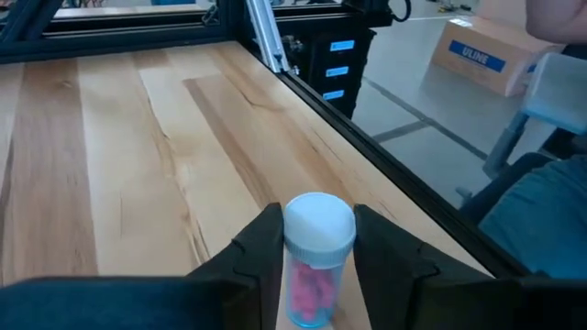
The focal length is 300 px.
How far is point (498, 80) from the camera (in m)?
2.43
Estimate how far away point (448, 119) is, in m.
2.08
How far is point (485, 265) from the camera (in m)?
0.17
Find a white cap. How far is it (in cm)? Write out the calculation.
Location: (318, 215)
Edge pixels: (320, 192), (320, 268)
Size in the image = 268 - 192 = 76 px
True size ≈ 2.7 cm
Depth = focal length * true size / size in the image = 300 * 2.7 / 76 = 10.7 cm
